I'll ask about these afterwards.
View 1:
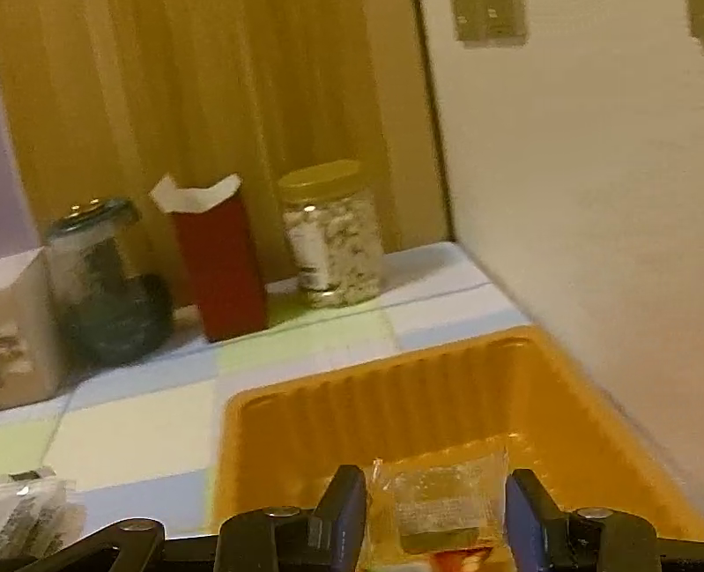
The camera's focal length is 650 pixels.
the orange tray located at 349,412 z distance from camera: 16.8 inches
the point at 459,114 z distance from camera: 27.3 inches
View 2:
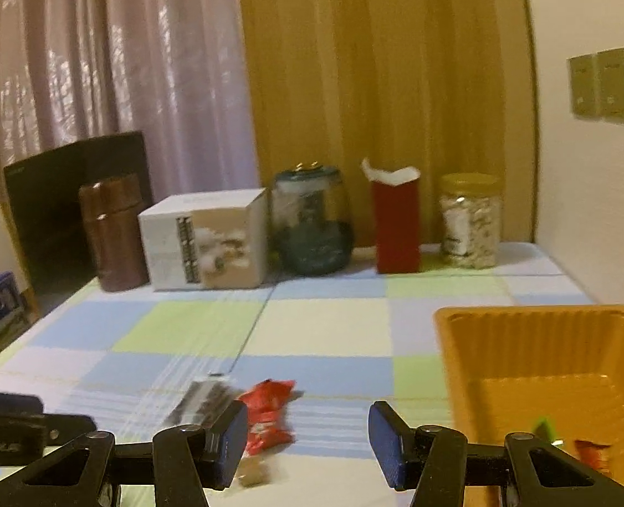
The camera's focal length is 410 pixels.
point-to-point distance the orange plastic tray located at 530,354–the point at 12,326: 43.3 inches
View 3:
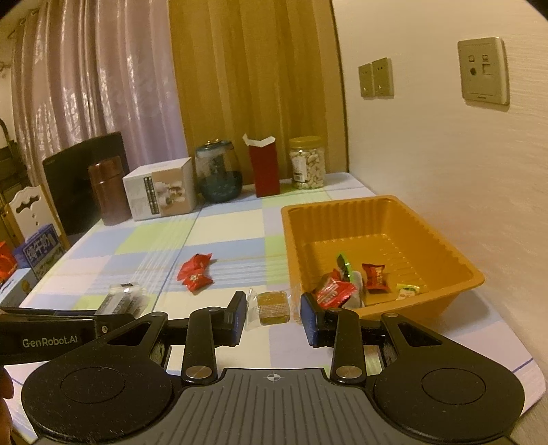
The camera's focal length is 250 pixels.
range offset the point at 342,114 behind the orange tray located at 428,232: 16.1 inches
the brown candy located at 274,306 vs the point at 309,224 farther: The point at 309,224
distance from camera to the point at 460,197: 12.0 inches
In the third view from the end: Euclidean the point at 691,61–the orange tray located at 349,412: 11.6 inches
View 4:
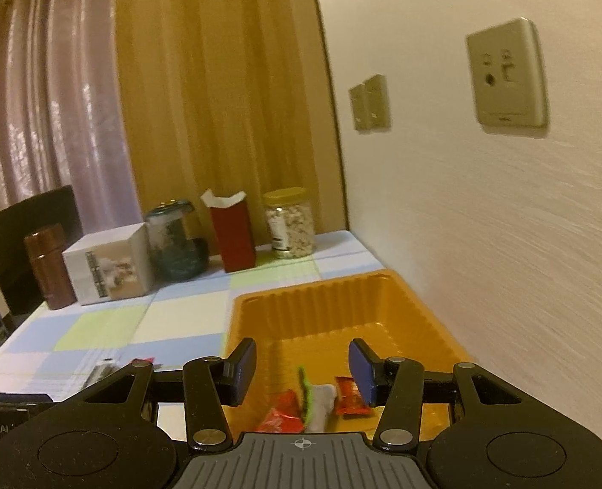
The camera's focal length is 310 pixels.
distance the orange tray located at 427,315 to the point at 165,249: 21.2 inches
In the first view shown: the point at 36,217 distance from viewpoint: 29.4 inches
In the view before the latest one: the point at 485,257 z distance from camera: 10.2 inches
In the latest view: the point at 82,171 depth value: 56.1 inches
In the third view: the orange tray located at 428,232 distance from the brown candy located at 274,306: 11.4 inches
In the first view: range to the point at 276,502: 15.5 inches
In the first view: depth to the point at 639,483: 10.8 inches
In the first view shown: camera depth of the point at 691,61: 10.4 inches
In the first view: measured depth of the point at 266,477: 15.7 inches
